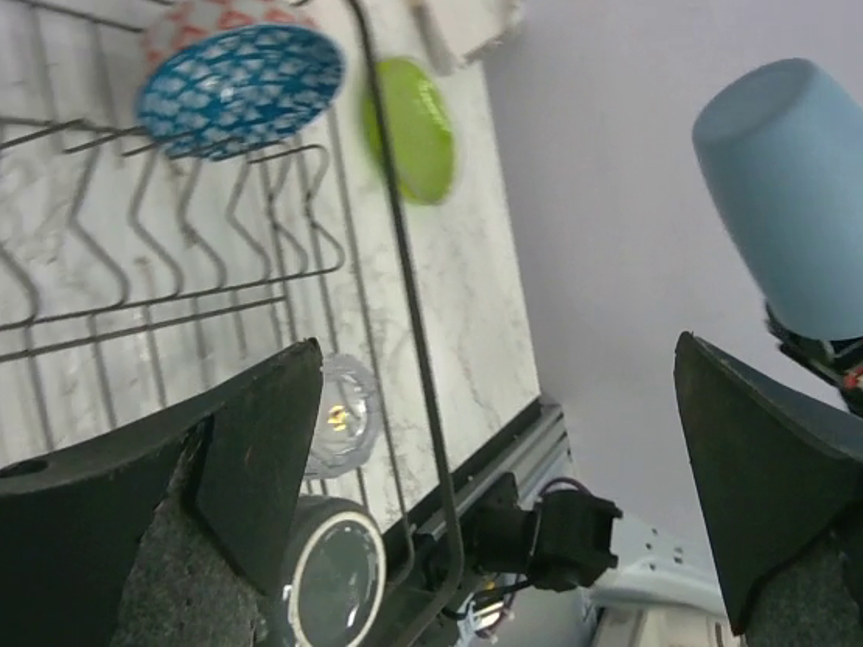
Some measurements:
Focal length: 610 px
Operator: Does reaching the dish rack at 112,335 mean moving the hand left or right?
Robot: Left.
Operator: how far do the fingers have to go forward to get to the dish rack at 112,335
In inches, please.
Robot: Roughly 4.3 inches.
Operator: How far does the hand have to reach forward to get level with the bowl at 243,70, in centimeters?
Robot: Roughly 20.8 centimeters.
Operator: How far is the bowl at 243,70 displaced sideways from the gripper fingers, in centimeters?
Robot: Left 13.6 centimeters.
